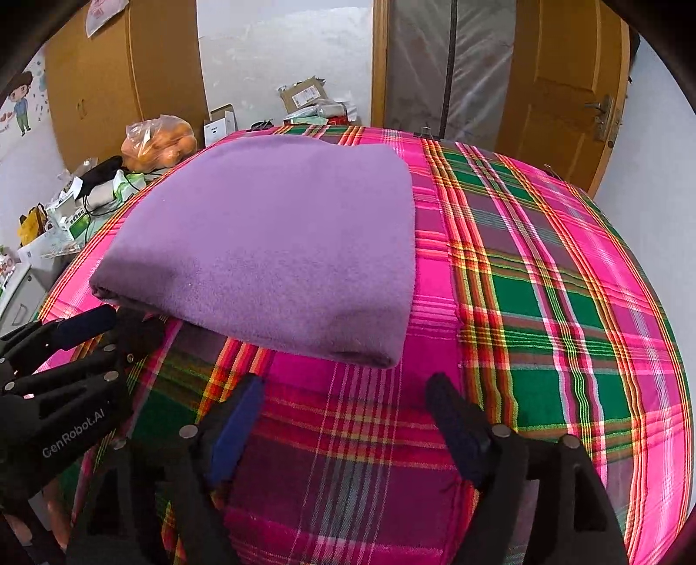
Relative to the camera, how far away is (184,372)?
126mm

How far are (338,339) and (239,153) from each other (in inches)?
7.47

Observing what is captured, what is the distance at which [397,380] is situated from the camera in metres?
0.125

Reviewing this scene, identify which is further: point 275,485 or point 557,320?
point 557,320

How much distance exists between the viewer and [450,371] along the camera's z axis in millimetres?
127

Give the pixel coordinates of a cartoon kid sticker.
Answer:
[20,102]

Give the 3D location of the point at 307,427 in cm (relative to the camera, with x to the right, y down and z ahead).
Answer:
(-1.7, 5.5, 11.1)

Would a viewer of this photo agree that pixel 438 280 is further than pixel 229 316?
Yes

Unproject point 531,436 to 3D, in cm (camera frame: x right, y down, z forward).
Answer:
(9.6, 6.8, 10.0)

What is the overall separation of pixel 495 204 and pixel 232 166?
0.259 m

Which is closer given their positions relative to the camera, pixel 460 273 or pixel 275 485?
pixel 275 485

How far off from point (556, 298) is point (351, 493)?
19.2 centimetres

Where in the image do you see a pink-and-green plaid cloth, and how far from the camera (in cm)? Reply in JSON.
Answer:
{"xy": [543, 269], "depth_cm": 17.7}

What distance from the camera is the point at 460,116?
1.272 m

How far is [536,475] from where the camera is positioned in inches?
2.08

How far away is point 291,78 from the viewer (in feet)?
3.278

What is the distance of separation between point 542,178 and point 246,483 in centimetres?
53.4

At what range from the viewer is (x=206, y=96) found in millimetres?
1048

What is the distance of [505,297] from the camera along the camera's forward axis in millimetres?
158
